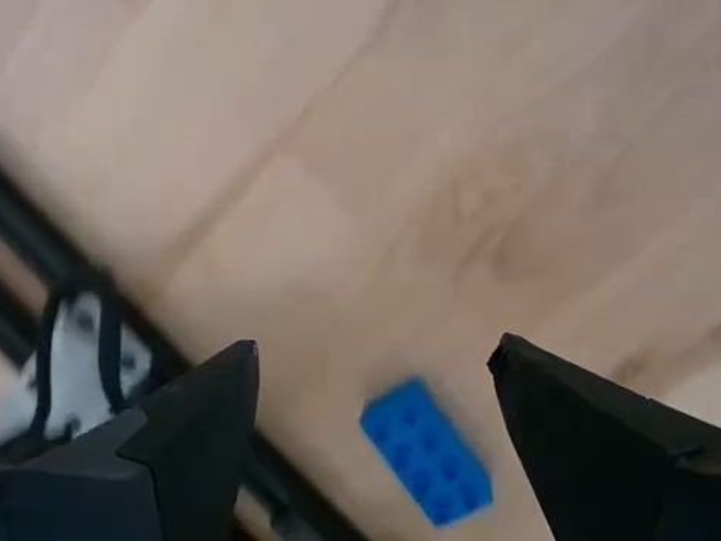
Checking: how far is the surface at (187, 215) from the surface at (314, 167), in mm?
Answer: 69 millimetres
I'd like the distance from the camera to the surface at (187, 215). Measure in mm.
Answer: Looks like 237 millimetres.
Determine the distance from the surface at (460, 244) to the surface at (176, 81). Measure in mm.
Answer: Estimated: 152 millimetres.
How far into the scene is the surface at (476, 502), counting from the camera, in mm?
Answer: The depth is 225 millimetres.
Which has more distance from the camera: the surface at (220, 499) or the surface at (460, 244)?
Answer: That's the surface at (460, 244).
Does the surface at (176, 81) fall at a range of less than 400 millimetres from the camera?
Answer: yes
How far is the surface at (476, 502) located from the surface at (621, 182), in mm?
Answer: Roughly 154 millimetres.
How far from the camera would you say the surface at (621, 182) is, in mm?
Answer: About 206 millimetres.
